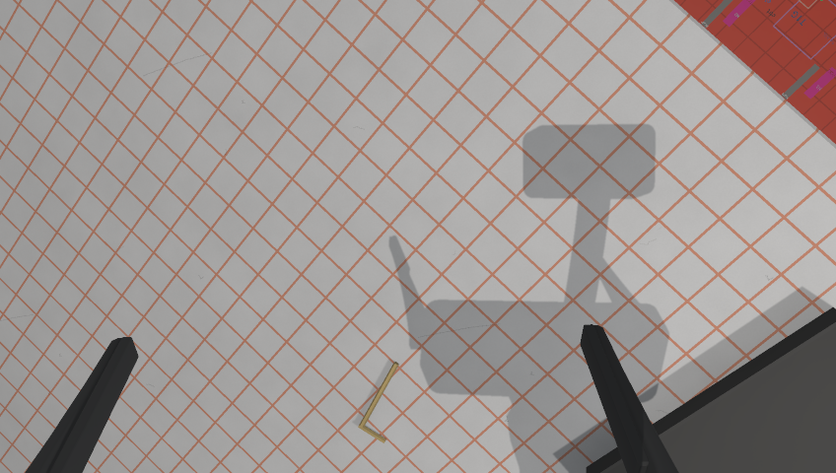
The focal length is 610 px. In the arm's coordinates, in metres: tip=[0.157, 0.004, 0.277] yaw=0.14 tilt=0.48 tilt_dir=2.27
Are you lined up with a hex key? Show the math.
Hex key: at (375, 403)
Spot straight below the gripper: (491, 199)
Gap right in the image ≈ -0.079 m
Gap up in the image ≈ -0.140 m
Image right, in the arm's axes = (cos(yaw), sin(yaw)) = (cos(0.14), sin(0.14)) = (0.990, 0.140)
Image up, in the arm's axes = (-sin(yaw), cos(yaw)) = (-0.140, 0.990)
Move = gap right × image right + gap up × image up = -0.079 × (0.990, 0.140) + (-0.140) × (-0.140, 0.990) = (-0.059, -0.150) m
Goal = tip + move = (0.157, 0.004) + (-0.059, -0.150) = (0.098, -0.146) m
Distance to move = √((-0.059)² + (-0.150)²) = 0.161 m
Lined up (within 0.02 m)? 0.161 ≥ 0.02, so no
